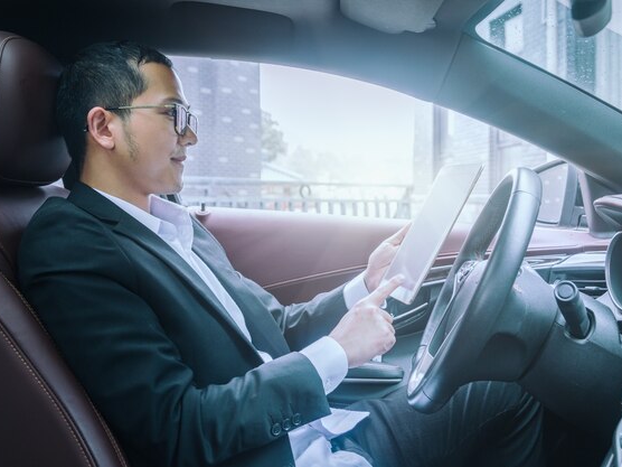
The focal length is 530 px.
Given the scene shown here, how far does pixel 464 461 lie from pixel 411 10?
41.8 inches

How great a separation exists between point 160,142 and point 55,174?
22 centimetres

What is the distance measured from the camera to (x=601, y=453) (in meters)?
1.02

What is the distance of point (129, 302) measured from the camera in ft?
2.87

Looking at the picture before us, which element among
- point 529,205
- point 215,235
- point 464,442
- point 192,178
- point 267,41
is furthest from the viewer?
point 192,178

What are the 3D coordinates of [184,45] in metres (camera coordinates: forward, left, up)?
(1.46, 0.35, 0.52)

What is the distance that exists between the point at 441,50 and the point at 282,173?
7614mm

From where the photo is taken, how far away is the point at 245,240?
6.64 ft

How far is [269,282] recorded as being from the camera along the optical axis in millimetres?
1982

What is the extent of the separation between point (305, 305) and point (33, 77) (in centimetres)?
88

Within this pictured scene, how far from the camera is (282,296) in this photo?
1.98 m

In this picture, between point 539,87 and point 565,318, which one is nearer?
point 565,318

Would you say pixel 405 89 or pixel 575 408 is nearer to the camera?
pixel 575 408

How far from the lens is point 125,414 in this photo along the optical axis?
0.82 m

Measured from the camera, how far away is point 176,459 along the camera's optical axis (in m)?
0.83

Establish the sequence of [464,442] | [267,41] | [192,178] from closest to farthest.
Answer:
[464,442] < [267,41] < [192,178]

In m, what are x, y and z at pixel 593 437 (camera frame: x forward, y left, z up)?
(1.02, -0.55, -0.40)

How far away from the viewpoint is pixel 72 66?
110 cm

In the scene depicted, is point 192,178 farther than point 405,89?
Yes

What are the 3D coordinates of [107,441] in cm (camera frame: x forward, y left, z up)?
(81, 31, -32)

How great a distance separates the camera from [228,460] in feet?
2.95

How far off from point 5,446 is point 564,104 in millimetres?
1365

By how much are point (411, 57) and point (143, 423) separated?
43.5 inches
